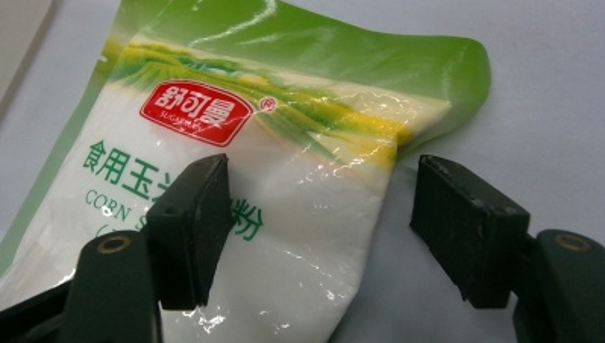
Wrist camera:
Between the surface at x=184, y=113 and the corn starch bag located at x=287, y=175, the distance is 46 mm.
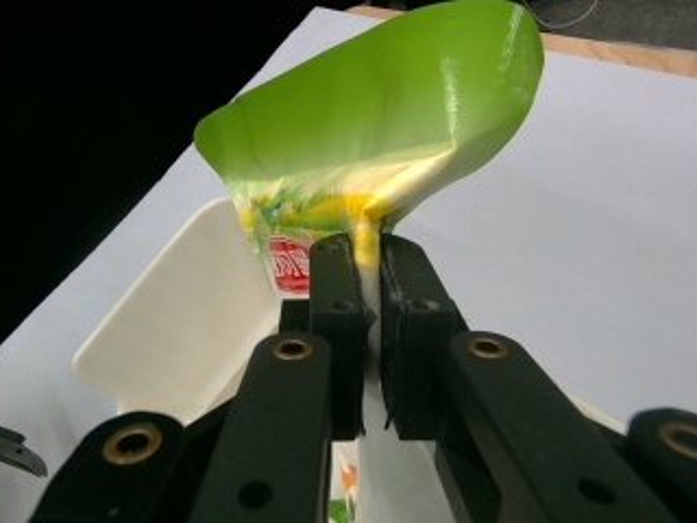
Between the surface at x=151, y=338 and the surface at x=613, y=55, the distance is 344 mm.
